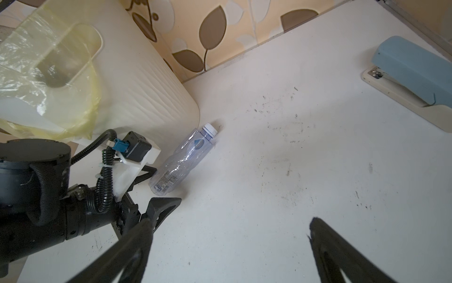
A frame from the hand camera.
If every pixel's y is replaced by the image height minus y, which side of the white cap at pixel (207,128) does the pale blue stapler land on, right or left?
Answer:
right
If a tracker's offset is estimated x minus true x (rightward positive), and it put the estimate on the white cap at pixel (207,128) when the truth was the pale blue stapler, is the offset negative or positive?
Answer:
negative
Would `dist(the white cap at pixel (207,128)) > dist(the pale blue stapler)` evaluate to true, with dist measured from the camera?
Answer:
yes
